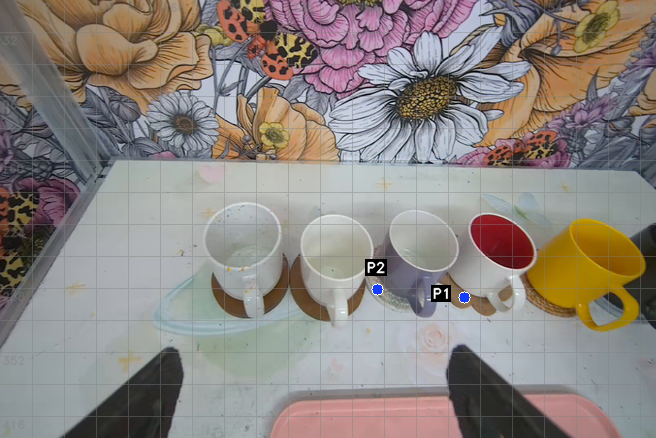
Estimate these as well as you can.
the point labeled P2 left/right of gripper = right
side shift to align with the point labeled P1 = 21.7cm to the right
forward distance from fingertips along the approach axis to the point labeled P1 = 23.5cm
